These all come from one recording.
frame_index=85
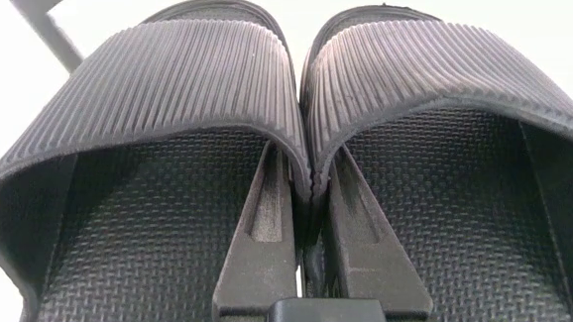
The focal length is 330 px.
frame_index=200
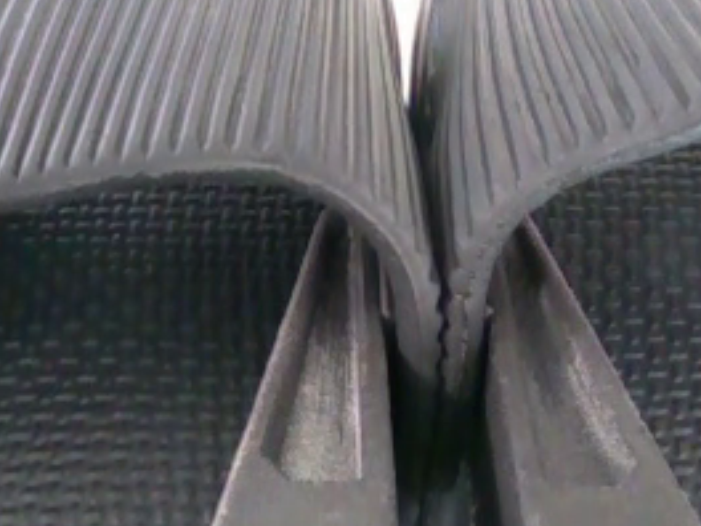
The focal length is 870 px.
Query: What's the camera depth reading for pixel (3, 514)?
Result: 0.099 m
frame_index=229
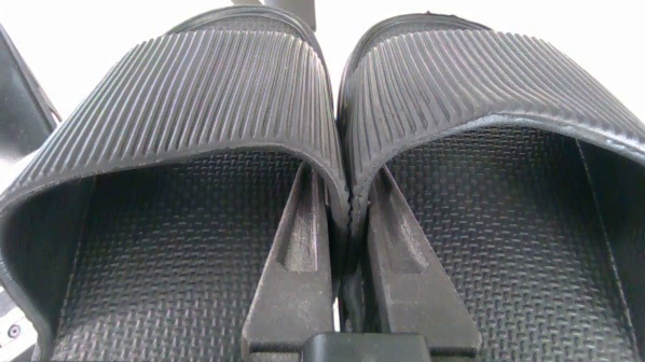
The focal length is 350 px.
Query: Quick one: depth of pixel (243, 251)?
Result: 0.107 m
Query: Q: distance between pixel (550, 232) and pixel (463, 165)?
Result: 0.033 m
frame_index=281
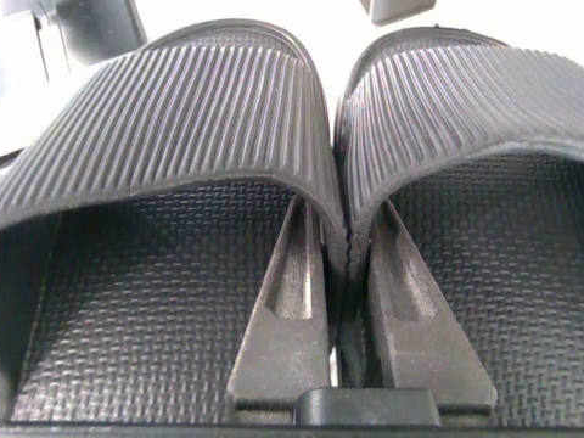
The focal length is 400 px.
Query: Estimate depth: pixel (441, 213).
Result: 0.119 m
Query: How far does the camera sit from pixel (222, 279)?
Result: 0.112 m
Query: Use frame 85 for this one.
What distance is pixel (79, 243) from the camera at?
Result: 0.104 m
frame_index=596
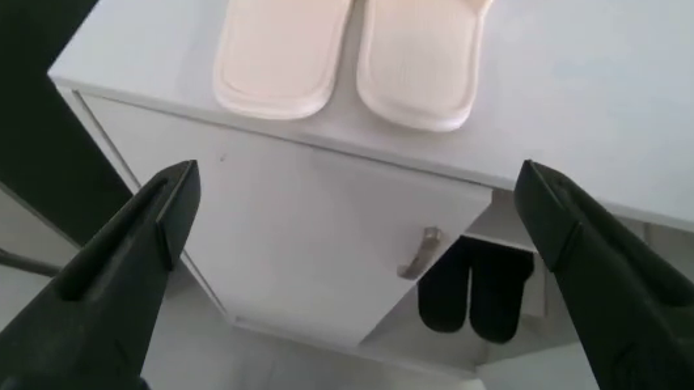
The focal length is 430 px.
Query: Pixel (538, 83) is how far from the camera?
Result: 0.367 m
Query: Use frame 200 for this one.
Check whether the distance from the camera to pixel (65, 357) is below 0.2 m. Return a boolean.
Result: true
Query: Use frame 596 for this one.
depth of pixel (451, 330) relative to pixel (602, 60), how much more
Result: 0.304 m
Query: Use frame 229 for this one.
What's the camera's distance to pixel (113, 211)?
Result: 0.108 m
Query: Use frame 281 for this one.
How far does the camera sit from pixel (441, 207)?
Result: 0.119 m
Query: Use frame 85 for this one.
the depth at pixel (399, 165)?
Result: 0.117 m
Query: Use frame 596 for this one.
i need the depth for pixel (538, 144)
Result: 0.326 m
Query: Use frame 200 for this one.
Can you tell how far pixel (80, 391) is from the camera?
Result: 0.107 m
